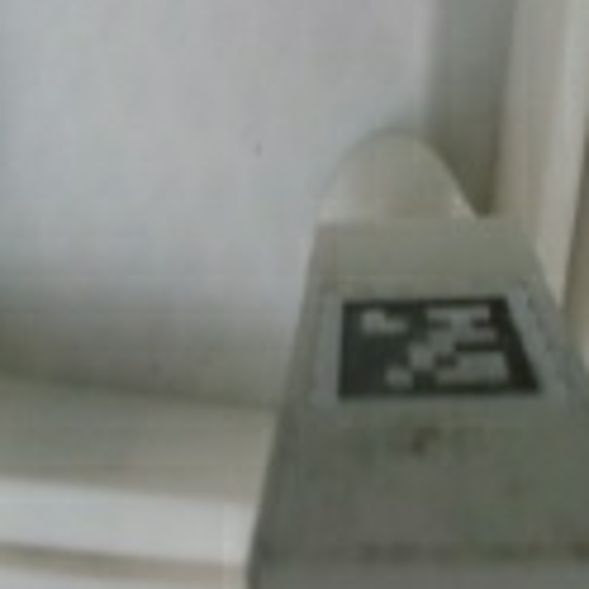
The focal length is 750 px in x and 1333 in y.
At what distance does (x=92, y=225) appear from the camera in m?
0.143

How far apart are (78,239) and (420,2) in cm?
6.7

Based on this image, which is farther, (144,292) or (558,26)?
(144,292)

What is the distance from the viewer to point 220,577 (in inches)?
5.02

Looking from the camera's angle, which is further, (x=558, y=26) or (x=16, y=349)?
(x=16, y=349)

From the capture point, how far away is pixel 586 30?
0.118 m

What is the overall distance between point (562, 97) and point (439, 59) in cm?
2.7

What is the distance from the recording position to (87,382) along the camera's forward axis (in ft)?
0.485

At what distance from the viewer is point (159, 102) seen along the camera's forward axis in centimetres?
14.0

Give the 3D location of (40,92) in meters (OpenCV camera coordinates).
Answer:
(-0.044, -0.020, 0.139)

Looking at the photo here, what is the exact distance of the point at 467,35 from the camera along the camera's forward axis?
0.140m

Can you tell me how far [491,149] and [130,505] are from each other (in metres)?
0.076

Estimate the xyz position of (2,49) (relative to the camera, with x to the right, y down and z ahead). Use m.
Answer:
(-0.050, -0.024, 0.137)

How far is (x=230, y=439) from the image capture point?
14.0 centimetres

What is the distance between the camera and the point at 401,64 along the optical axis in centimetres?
14.0

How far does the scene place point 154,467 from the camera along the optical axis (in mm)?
130

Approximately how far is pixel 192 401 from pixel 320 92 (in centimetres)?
4.2

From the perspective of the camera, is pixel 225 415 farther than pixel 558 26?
Yes

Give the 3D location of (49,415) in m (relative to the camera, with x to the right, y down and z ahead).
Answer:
(-0.043, 0.012, 0.138)

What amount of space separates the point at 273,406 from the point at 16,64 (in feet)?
0.187
